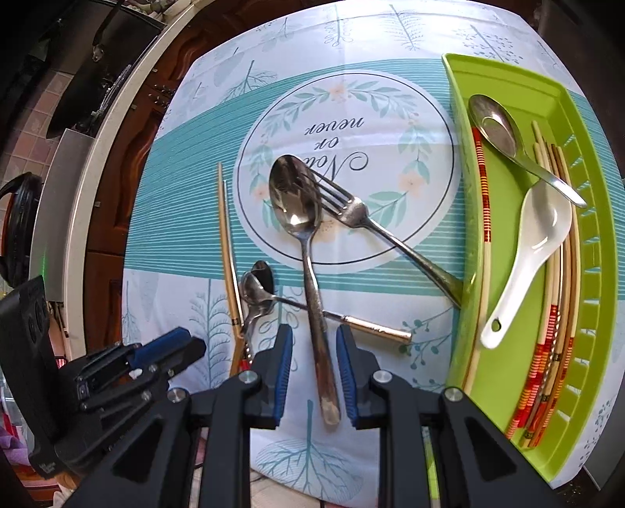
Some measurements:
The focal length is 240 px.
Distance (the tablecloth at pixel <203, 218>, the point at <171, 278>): 82 millimetres
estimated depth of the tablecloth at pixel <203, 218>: 227 millimetres
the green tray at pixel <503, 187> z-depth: 121 millimetres
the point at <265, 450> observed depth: 173 millimetres
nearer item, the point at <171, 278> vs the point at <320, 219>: the point at <320, 219>
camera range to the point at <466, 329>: 98 millimetres
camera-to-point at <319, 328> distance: 162 millimetres
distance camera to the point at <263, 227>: 195 millimetres
